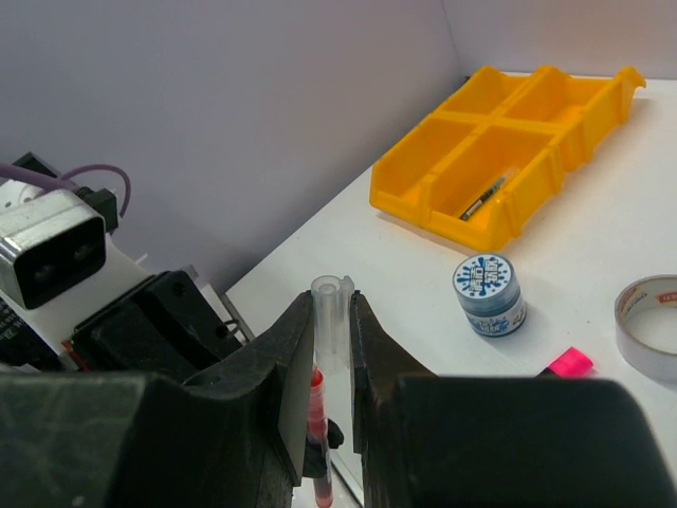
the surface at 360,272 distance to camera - 623 millimetres
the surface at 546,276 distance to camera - 476 millimetres
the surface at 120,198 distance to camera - 638 millimetres
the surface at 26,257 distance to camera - 168 millimetres
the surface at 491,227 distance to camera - 492 millimetres
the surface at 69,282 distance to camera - 193 millimetres
